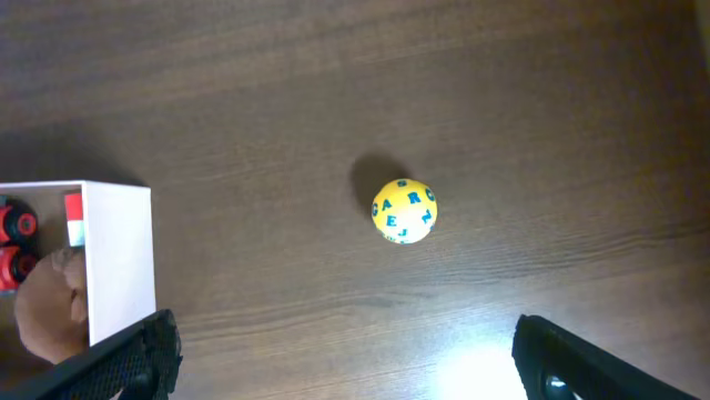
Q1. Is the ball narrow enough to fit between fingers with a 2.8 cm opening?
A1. No.

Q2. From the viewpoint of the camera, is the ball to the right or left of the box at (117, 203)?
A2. right

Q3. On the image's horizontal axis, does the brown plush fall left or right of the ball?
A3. left

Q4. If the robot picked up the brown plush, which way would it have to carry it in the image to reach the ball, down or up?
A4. up

